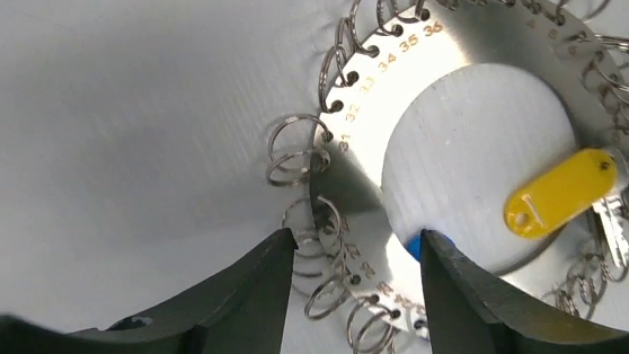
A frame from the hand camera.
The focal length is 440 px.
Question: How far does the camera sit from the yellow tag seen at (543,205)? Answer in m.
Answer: 0.178

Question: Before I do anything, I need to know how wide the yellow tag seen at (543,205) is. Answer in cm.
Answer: 2.1

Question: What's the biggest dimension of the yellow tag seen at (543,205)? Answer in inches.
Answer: 2.0

